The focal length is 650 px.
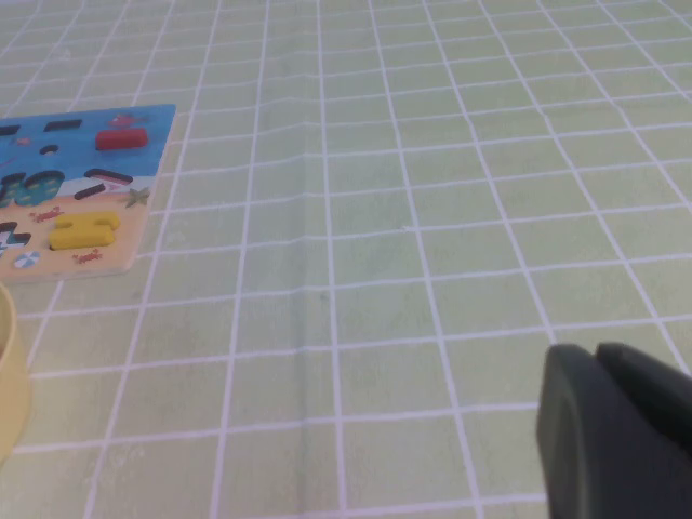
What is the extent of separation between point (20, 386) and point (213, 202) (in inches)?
6.31

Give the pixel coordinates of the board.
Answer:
[146,207]

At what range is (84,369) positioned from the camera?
313 mm

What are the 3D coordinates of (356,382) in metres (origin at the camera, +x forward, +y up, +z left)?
(0.287, -0.051, -0.008)

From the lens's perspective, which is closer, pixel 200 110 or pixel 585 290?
pixel 585 290

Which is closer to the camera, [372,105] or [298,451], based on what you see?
[298,451]

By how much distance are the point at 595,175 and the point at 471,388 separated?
17.3 centimetres

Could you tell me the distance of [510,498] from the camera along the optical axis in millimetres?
236

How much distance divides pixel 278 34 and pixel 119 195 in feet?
0.814

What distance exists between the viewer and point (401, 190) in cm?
39.0

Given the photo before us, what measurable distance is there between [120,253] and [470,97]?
26.1cm

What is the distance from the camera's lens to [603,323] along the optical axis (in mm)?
294

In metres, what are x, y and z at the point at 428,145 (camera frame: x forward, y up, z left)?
(0.425, 0.079, -0.059)

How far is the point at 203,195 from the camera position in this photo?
410 millimetres

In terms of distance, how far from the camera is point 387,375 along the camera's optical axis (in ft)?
0.941

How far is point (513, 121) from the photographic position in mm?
434

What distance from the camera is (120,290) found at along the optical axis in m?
0.353

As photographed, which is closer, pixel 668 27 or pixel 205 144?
pixel 205 144
